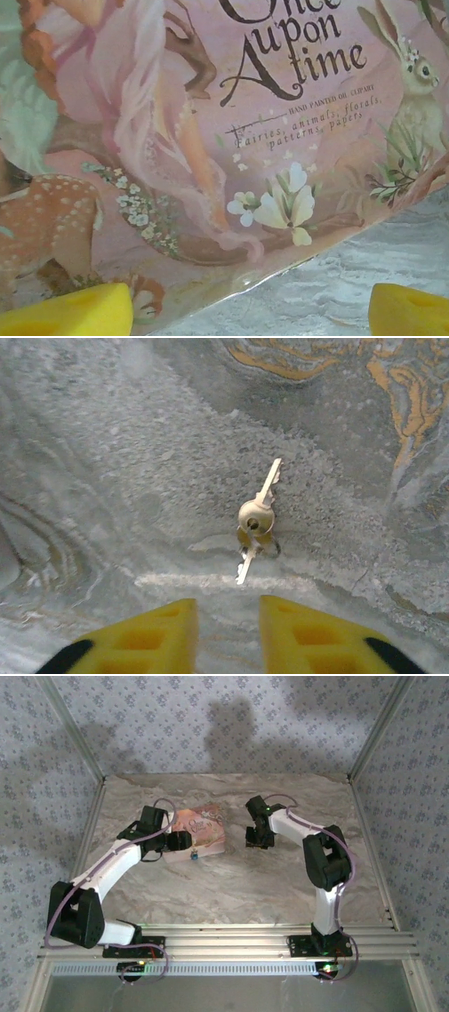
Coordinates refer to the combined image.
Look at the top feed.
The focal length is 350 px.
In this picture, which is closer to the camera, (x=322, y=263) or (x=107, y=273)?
(x=107, y=273)

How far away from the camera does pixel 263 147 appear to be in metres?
0.135

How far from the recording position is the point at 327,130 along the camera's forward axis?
14.4 cm

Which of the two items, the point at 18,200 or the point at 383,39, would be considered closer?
the point at 18,200

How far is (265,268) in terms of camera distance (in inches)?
5.15

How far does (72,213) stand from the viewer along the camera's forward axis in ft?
0.364

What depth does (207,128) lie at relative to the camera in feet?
0.420

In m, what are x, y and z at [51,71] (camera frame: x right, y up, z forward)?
(-0.054, 0.030, 0.112)

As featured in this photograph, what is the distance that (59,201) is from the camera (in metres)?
0.110

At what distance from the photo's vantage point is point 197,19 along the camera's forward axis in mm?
129

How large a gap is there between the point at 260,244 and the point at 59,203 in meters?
0.070

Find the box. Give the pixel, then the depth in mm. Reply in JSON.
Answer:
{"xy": [223, 109], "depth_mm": 131}

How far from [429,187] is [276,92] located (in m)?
0.090

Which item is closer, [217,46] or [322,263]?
[217,46]

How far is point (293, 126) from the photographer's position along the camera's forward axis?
140 mm

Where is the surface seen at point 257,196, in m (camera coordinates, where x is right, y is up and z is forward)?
(0.013, -0.011, 0.133)

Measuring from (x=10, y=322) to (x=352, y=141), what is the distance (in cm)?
13.2

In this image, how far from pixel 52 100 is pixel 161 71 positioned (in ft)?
0.119
